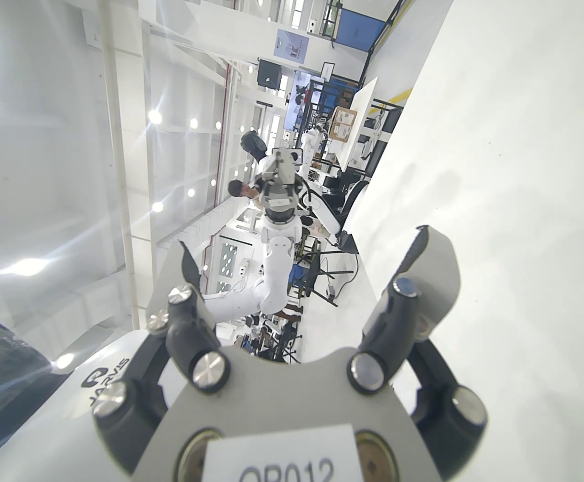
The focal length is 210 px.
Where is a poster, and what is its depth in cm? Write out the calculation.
Pixel: (290, 45)
Opposite edges: (275, 42), (306, 50)
Span in pixels = √((306 - 275)² + (50 - 42)²) = 32 px
True span ≈ 60.3 cm
Depth = focal length × true span / span in pixels = 210 × 60.3 / 32 = 395.7 cm
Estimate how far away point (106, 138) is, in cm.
313.9
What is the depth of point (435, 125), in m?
0.369
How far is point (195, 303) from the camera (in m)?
0.080
